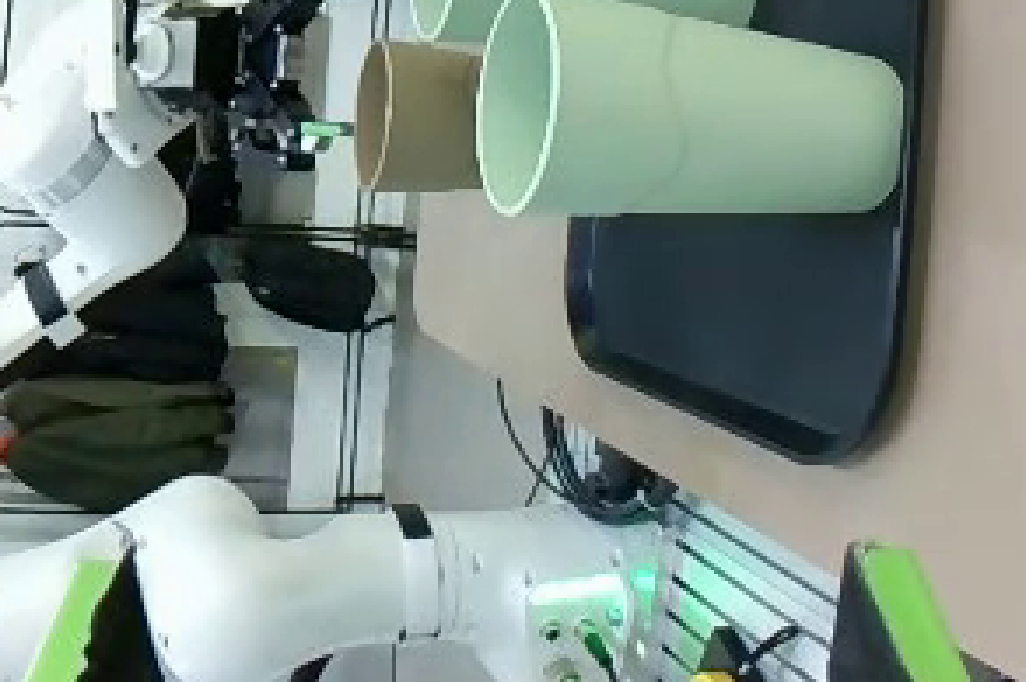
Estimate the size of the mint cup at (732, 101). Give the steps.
True size ≈ 17.3 cm
Opposite edges: (477, 101), (905, 101)
Size in pixels = 905 - 477 = 428 px
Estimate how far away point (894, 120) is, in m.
0.49
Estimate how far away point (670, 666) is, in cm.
94.9
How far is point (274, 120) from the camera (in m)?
0.85
